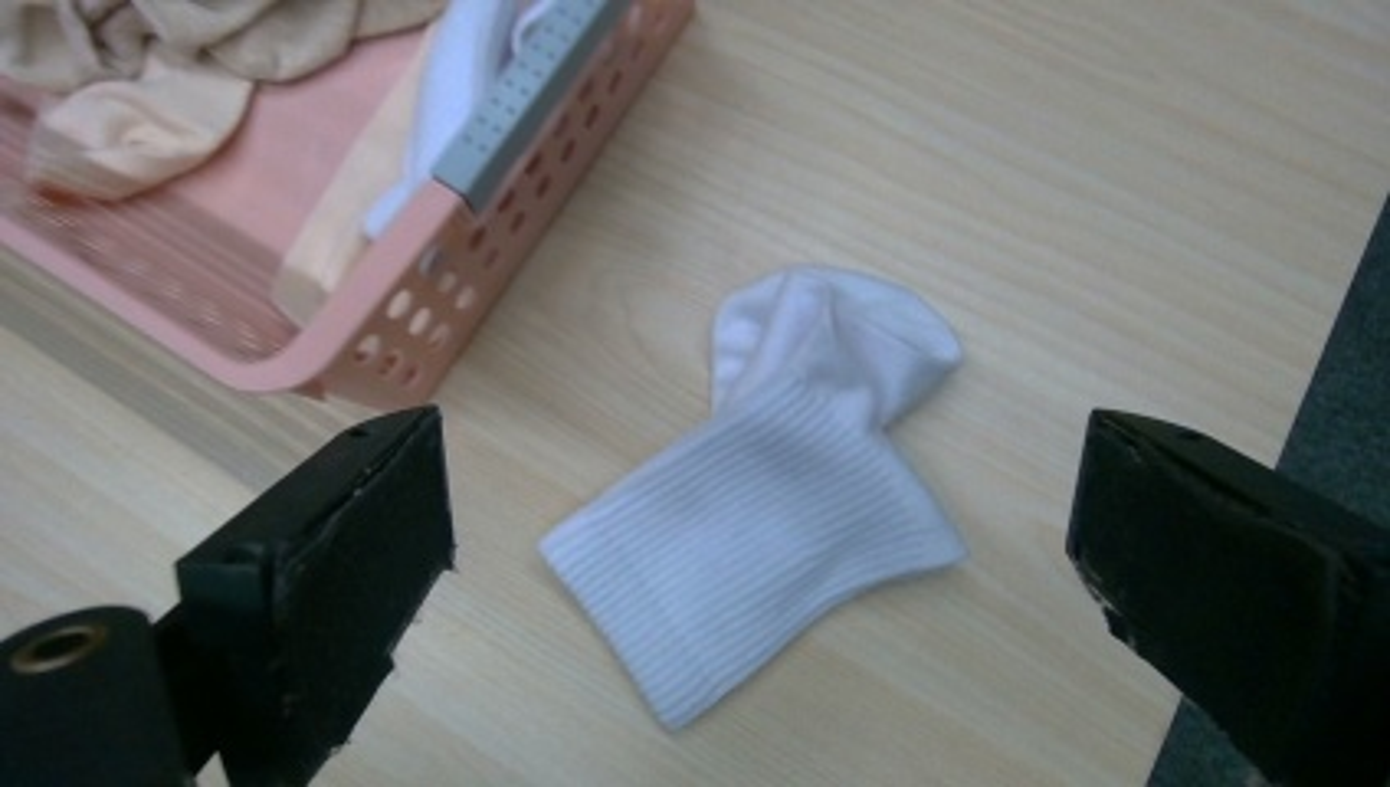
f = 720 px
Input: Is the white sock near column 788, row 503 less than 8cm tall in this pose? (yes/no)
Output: Yes
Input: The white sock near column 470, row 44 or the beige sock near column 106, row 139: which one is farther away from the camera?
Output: The beige sock
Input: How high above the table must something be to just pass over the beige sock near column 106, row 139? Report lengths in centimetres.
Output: Roughly 1.8cm
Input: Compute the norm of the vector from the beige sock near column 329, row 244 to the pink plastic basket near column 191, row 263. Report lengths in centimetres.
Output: Roughly 5.4cm
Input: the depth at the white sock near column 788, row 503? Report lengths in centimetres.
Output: Roughly 21.8cm
